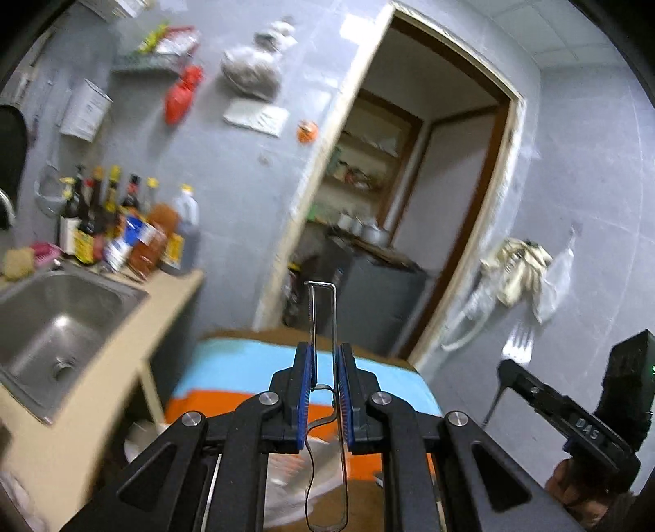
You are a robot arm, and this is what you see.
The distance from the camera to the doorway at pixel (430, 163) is 1.648 meters.
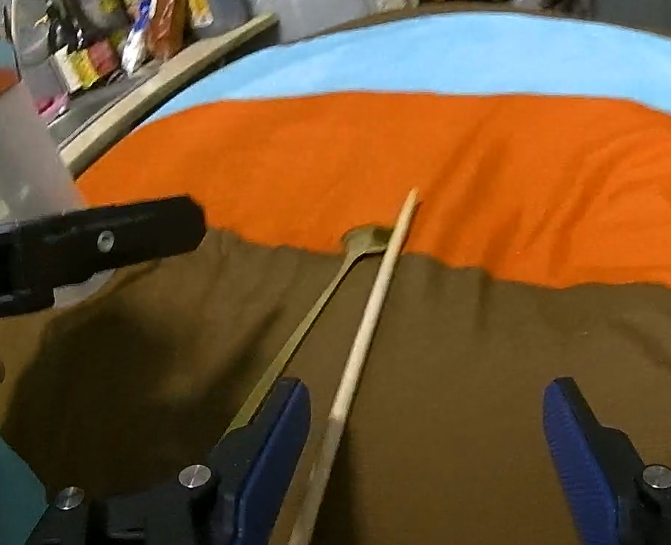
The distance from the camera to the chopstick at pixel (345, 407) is 0.142 meters.
